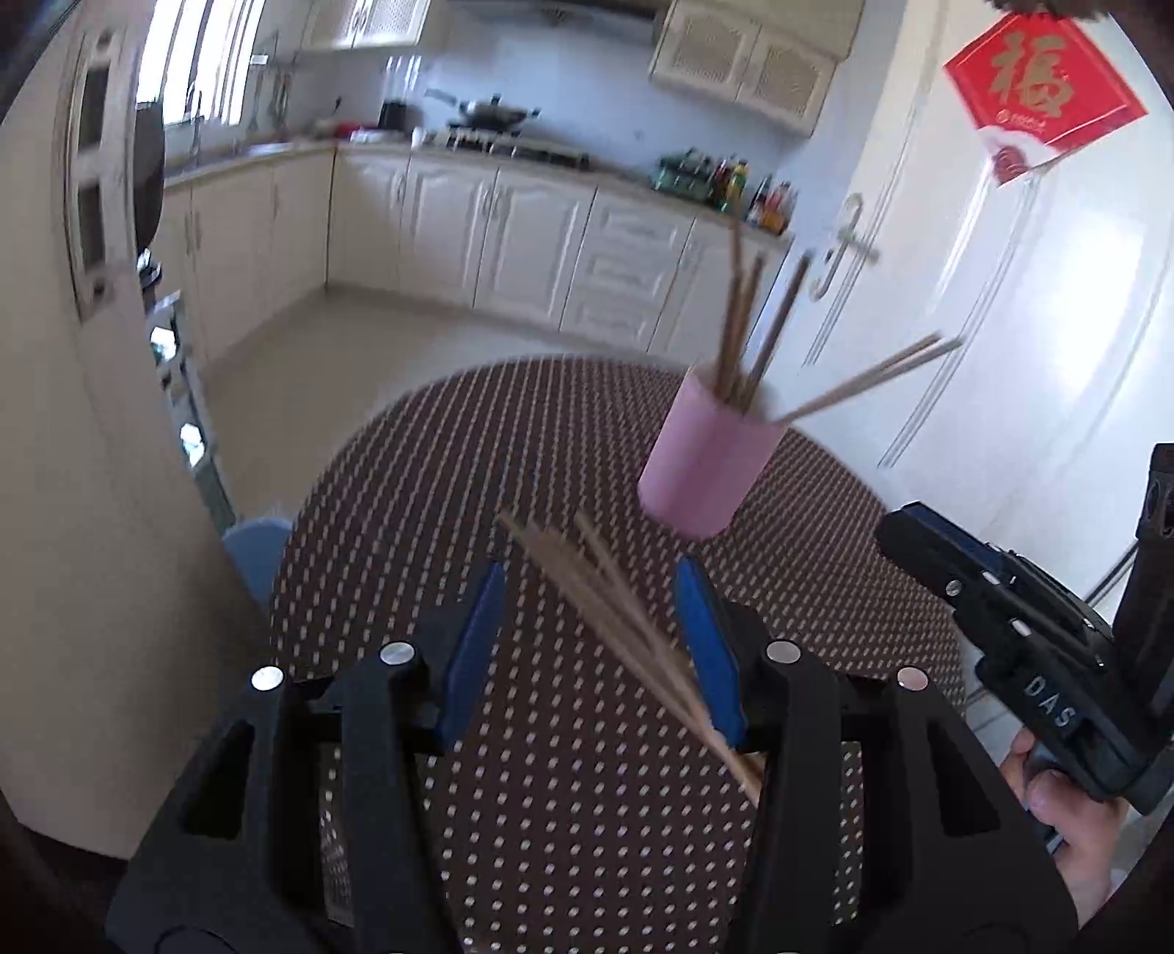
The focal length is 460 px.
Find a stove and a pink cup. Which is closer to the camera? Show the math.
Stove: pixel (458, 137), depth ≈ 157.9 cm
Pink cup: pixel (711, 452), depth ≈ 28.7 cm
Comparison: 28.7 < 157.9
Closer to the camera: pink cup
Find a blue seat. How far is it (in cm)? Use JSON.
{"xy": [254, 544], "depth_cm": 66.2}
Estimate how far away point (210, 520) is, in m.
0.25
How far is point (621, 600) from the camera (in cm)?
27.3
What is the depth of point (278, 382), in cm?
132.0
